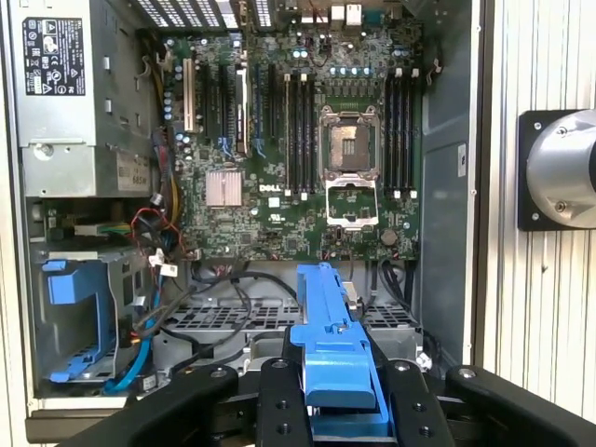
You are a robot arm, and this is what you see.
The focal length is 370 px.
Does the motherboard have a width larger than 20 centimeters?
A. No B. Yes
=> B
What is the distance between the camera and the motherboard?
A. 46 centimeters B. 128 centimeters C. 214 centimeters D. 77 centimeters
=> A
